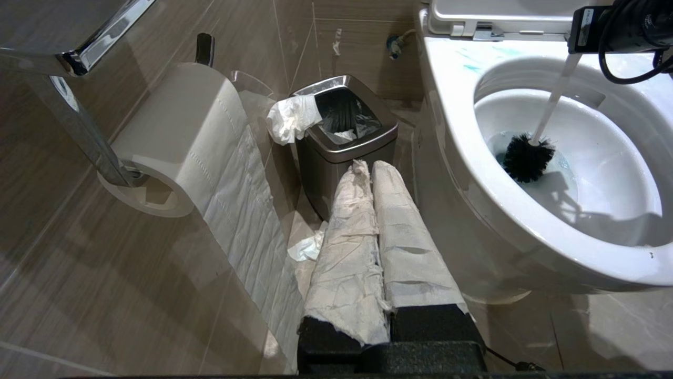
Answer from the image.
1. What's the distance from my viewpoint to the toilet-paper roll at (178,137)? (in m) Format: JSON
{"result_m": 0.220}
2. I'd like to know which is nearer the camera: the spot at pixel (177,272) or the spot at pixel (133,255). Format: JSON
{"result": "spot at pixel (133,255)"}
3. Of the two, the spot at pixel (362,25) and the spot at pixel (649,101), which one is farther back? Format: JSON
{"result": "spot at pixel (362,25)"}
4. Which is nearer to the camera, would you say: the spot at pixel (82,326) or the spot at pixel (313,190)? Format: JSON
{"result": "spot at pixel (82,326)"}
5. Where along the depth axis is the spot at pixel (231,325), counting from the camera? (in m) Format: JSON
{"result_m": 0.531}
